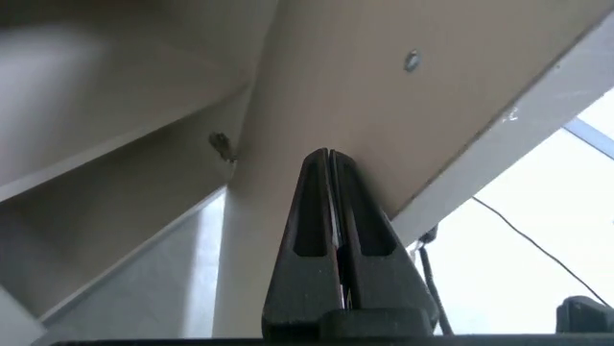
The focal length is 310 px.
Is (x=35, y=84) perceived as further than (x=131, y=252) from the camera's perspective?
No

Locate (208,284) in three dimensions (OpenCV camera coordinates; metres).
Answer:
(-0.206, 0.227, 0.654)

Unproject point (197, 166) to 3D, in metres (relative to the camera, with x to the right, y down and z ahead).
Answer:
(-0.237, -0.023, 0.674)

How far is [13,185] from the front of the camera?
0.25 m

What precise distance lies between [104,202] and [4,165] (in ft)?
1.04

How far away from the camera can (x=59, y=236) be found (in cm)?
49.7

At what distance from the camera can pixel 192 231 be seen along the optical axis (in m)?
0.70

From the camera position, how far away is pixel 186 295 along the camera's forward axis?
0.62m

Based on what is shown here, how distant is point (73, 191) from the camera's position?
548mm

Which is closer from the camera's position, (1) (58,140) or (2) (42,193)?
(1) (58,140)

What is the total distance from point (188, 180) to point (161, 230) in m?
0.12

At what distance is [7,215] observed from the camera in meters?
0.48

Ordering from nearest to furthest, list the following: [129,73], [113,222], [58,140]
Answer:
[58,140] → [129,73] → [113,222]

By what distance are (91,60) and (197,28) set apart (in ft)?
0.60

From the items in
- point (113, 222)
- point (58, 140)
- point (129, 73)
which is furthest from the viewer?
point (113, 222)

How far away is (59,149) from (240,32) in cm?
29.6

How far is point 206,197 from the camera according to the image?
25.34 inches

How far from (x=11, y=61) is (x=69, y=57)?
2.23 inches

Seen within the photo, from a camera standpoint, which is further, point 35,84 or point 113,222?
point 113,222

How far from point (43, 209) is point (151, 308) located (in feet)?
0.83

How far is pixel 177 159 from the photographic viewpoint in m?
0.67

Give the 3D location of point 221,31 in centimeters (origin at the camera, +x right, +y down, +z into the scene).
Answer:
(-13.5, -23.1, 49.1)

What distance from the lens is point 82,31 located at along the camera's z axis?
1.379ft
